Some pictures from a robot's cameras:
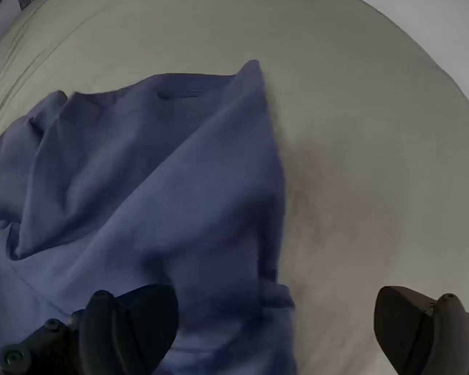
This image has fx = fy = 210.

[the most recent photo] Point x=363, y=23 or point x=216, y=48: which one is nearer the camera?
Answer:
Point x=216, y=48
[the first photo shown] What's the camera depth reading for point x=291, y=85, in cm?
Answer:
Approx. 15.6 centimetres
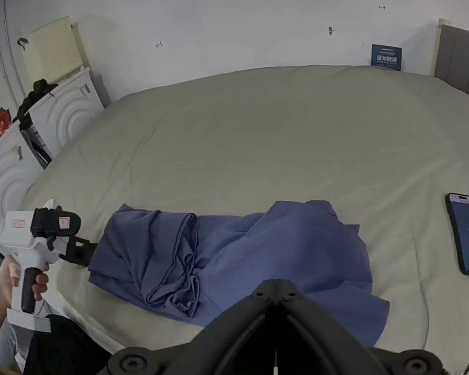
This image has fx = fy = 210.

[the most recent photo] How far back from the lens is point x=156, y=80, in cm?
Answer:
Approx. 122.2 centimetres
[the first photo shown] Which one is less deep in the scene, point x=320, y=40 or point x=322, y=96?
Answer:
Point x=322, y=96
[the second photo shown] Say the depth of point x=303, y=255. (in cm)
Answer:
Approx. 18.3 centimetres
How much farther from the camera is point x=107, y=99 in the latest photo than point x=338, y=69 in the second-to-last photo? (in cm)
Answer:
124.8 centimetres
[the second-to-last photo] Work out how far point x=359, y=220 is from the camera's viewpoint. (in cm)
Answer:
Approx. 12.3 centimetres
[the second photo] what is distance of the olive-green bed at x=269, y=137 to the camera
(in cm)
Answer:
Approx. 43.5 centimetres
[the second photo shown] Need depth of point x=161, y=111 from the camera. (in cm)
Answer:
Approx. 75.7 centimetres
